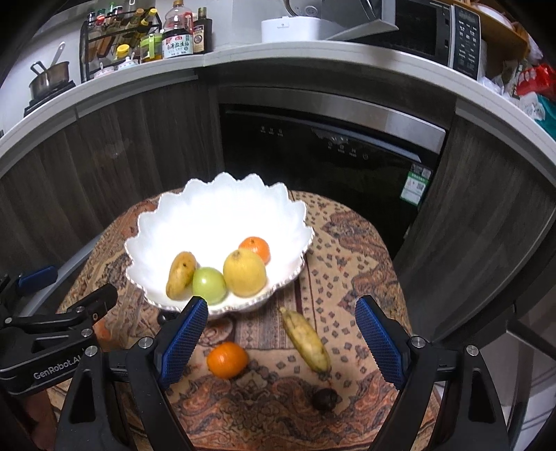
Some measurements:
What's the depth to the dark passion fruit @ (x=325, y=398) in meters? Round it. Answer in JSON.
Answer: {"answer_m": 0.18}
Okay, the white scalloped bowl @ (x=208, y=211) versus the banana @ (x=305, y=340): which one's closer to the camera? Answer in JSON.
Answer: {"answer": "banana"}
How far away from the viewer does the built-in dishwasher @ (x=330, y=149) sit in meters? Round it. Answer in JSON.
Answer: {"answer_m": 0.44}
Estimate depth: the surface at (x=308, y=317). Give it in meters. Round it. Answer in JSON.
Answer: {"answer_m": 0.27}
